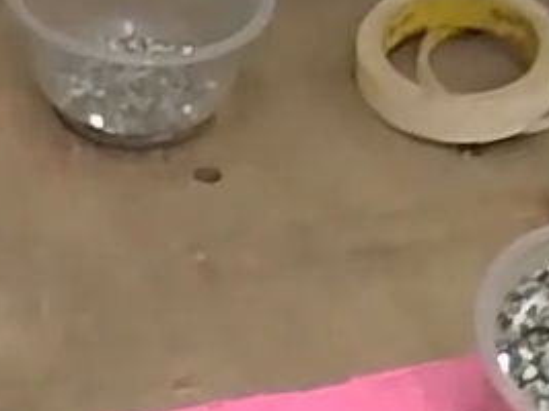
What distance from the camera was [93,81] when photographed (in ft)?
1.875

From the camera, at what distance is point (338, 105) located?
61.2cm

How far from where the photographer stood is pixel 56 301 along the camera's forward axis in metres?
0.493

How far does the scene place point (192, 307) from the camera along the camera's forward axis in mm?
504

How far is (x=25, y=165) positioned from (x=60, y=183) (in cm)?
1.8

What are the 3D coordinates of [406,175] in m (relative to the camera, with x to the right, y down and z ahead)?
(0.061, -0.013, 0.576)

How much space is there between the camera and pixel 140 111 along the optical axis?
1.859 ft

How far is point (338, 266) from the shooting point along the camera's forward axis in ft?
1.737

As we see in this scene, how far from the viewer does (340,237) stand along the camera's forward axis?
0.542 m

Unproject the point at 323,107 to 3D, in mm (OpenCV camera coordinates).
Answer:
(24, -47, 609)

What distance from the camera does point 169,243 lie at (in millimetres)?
528

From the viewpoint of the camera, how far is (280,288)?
0.512 metres

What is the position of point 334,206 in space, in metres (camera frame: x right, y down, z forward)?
(0.027, 0.001, 0.554)

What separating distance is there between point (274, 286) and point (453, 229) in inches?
3.62
